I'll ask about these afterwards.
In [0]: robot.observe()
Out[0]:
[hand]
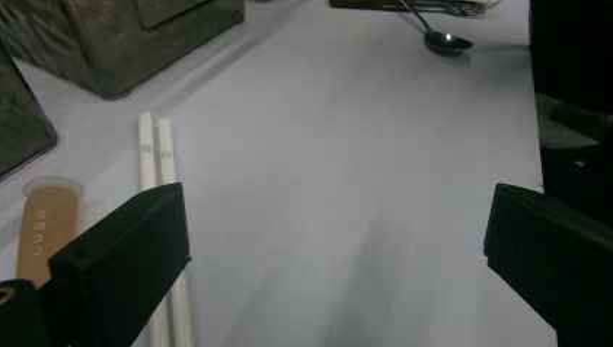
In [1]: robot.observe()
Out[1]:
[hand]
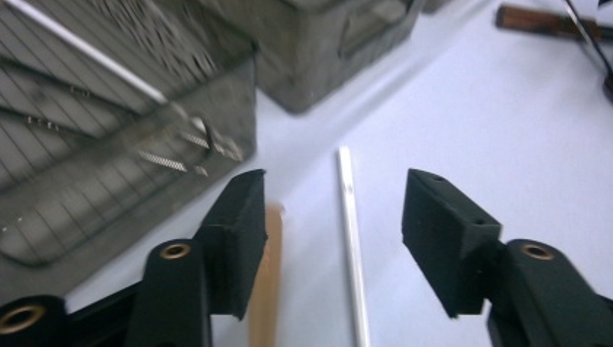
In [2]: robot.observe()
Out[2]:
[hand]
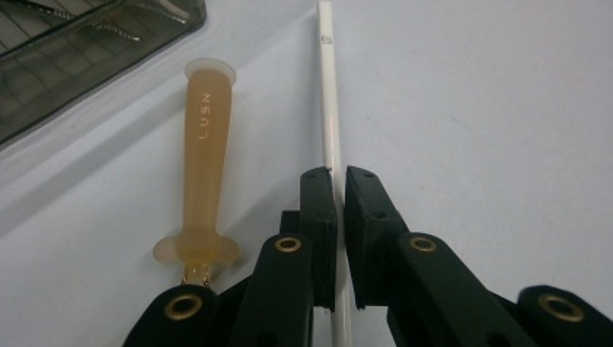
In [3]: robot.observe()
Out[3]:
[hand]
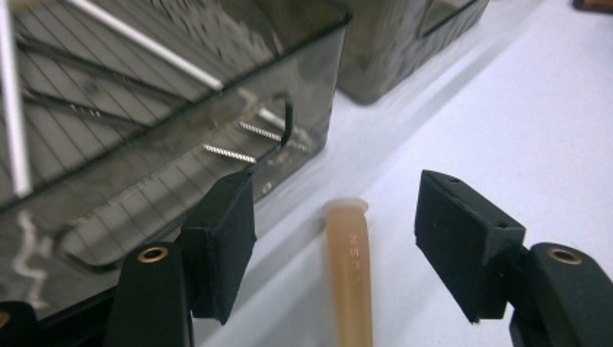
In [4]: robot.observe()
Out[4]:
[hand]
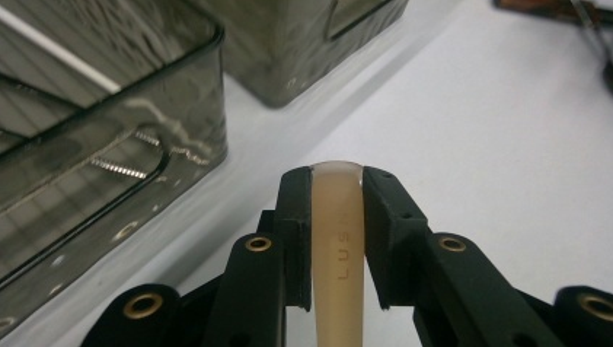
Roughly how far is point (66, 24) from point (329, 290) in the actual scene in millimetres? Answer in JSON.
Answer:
{"value_mm": 223}
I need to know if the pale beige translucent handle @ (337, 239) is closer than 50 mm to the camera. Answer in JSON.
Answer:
{"value": false}
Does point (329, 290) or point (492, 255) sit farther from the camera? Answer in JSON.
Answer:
{"value": "point (492, 255)"}
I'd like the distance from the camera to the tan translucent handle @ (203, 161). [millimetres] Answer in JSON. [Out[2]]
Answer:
{"value_mm": 115}
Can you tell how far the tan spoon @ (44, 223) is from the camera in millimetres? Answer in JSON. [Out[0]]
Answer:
{"value_mm": 124}
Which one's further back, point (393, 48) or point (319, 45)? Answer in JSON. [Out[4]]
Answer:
{"value": "point (393, 48)"}
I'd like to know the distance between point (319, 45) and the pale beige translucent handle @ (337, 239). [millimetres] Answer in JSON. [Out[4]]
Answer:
{"value_mm": 125}
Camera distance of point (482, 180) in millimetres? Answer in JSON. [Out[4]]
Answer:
{"value_mm": 189}
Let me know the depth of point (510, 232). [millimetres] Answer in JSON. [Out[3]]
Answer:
{"value_mm": 67}
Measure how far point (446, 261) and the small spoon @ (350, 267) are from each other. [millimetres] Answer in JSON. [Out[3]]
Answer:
{"value_mm": 48}
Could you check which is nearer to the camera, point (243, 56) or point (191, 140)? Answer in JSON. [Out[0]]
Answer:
{"value": "point (191, 140)"}
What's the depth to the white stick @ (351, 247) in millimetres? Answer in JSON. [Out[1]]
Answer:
{"value_mm": 173}
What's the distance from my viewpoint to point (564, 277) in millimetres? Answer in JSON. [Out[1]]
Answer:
{"value_mm": 57}
